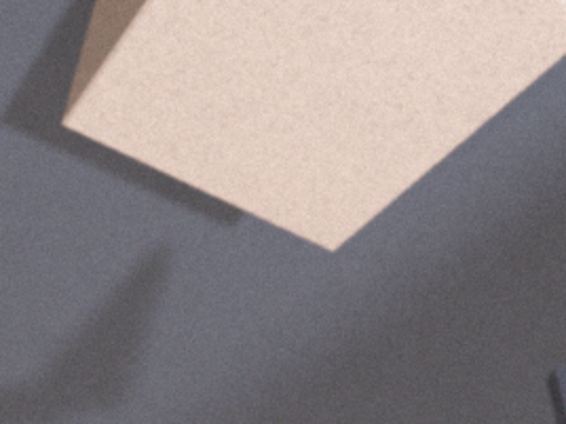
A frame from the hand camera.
the box at (328,15) depth value:
172 mm.
depth to pixel (486,290):
310 mm.
pixel (233,254) camera distance:
299 mm.
camera depth of pixel (119,313):
326 mm.
the box at (328,15) ↔ pixel (233,254) distance:
139 mm.
pixel (450,363) distance to camera:
344 mm.
